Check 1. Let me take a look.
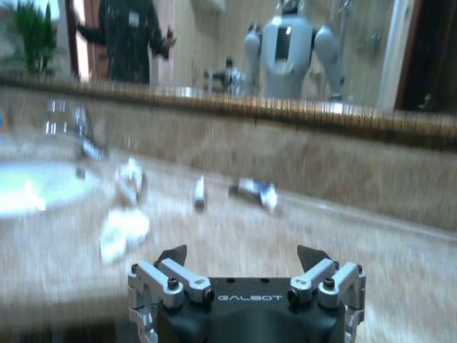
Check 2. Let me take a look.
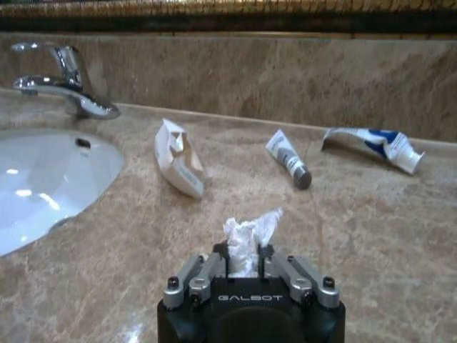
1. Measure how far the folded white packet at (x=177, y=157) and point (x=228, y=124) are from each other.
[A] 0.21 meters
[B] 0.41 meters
A
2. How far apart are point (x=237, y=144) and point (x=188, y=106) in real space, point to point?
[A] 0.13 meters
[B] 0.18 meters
B
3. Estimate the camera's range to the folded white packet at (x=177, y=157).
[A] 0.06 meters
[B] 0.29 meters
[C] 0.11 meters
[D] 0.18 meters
B
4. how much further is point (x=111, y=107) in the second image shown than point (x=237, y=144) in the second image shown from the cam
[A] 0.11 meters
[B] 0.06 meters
A
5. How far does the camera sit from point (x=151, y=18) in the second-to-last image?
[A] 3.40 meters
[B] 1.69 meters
B
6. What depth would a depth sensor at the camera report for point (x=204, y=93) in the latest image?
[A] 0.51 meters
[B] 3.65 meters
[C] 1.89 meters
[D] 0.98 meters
A
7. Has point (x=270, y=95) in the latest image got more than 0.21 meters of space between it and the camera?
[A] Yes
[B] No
A
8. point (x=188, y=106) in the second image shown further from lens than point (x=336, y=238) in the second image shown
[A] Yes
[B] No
A
